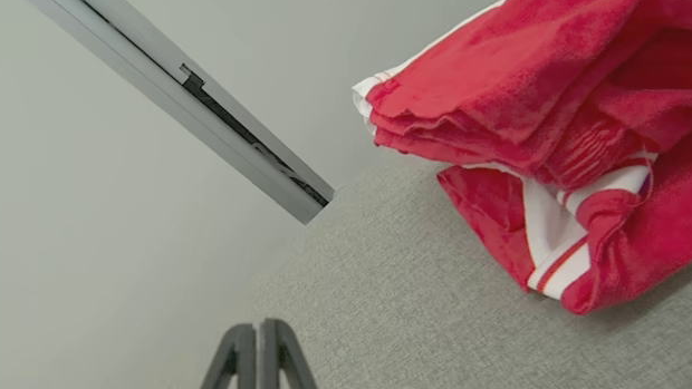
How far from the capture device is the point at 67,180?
2.305ft

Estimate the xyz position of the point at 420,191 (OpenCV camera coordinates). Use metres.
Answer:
(0.046, -0.001, 0.367)

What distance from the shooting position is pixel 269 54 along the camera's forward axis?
0.707 m

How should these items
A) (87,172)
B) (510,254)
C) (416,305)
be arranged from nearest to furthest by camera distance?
(510,254), (416,305), (87,172)

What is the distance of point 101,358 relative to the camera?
803mm

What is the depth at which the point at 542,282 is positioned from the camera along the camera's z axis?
220mm

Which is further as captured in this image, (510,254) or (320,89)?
(320,89)

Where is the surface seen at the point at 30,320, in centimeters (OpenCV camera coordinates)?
(-47.8, 18.6, 75.7)

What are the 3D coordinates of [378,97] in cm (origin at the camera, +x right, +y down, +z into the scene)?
(1.5, -4.8, 29.8)

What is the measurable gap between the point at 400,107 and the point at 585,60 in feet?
0.272

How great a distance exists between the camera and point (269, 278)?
456mm

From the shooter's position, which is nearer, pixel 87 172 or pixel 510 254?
pixel 510 254

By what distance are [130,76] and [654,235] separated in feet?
2.050

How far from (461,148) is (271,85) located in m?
0.518

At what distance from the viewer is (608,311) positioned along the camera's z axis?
0.211 meters

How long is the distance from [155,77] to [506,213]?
54.4cm

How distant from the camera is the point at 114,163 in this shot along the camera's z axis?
27.89 inches

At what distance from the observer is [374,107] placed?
299 mm

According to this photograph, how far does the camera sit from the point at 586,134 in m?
0.205

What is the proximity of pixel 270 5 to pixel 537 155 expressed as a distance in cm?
55.2

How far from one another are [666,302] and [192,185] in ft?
2.053

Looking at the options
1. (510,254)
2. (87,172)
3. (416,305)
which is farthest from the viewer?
(87,172)

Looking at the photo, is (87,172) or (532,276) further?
(87,172)
